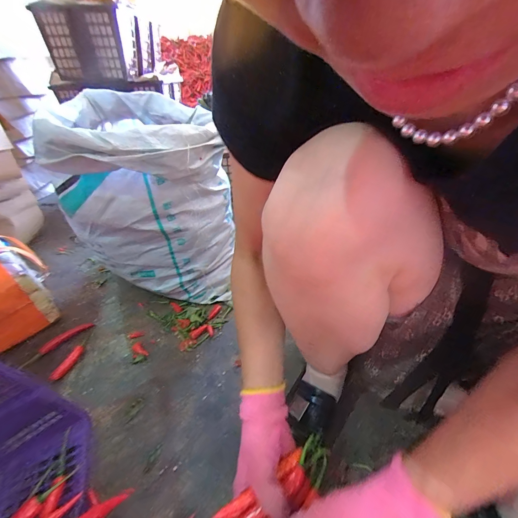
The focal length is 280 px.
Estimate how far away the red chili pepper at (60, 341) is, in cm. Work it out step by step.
Edge pixels: (18, 367), (92, 323)
Actual size ~ 18.9 cm
Size in pixels = sqrt((92 - 18)**2 + (367 - 323)**2) = 86 px
Distance from the camera = focal length * actual size / size in pixels = 280 * 18.9 / 86 = 61.5 cm
